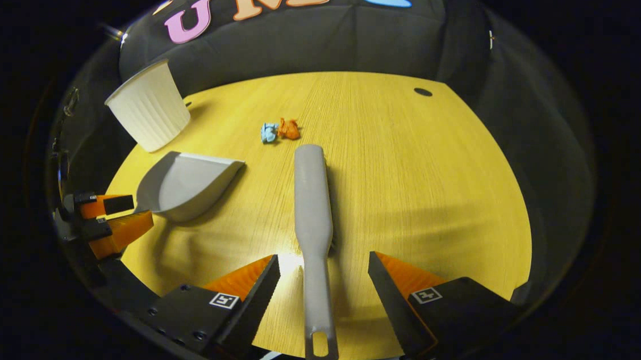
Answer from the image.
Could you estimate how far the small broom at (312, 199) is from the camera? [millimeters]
About 186 mm from the camera.
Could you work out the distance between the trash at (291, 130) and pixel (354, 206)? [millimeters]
Around 198 mm.
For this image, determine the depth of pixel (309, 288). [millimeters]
Somewhere near 125 mm.
